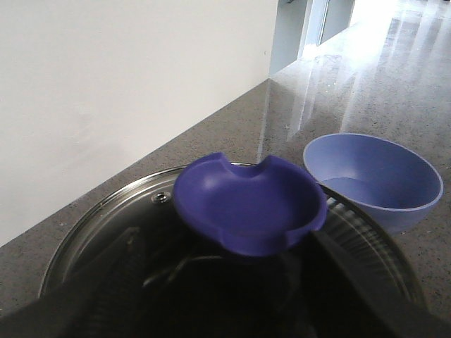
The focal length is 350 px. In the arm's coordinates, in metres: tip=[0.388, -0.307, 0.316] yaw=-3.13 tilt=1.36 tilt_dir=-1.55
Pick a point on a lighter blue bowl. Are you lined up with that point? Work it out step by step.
Lighter blue bowl: pixel (381, 175)
Going straight down, the gripper lands at: (224, 258)
Error right in the image ~ 0.206 m
Error up in the image ~ 0.285 m
Image right, in the arm's axes = (cos(yaw), sin(yaw)) = (cos(-3.13), sin(-3.13)) = (-1.000, -0.012)
Image up, in the arm's axes = (-sin(yaw), cos(yaw)) = (0.012, -1.000)
Move = error right * image right + error up * image up = 0.206 * (-1.000, -0.012) + 0.285 * (0.012, -1.000) = (-0.203, -0.287) m
Goal = tip + move = (0.388, -0.307) + (-0.203, -0.287) = (0.185, -0.594) m
Length of the move = sqrt((-0.203)**2 + (-0.287)**2) = 0.352 m
Lined up (within 0.02 m)? 0.352 >= 0.02, so no
